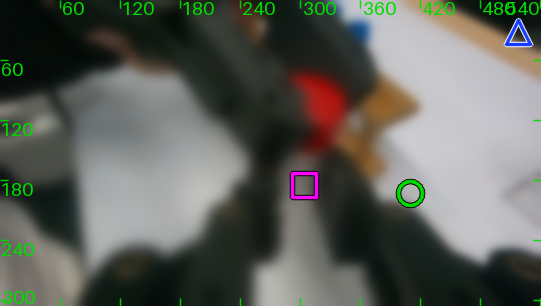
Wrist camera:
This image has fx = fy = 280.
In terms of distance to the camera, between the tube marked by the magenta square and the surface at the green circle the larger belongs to the surface at the green circle.
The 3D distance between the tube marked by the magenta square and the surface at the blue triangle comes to 1905 mm.
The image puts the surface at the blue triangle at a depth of 1393 mm.
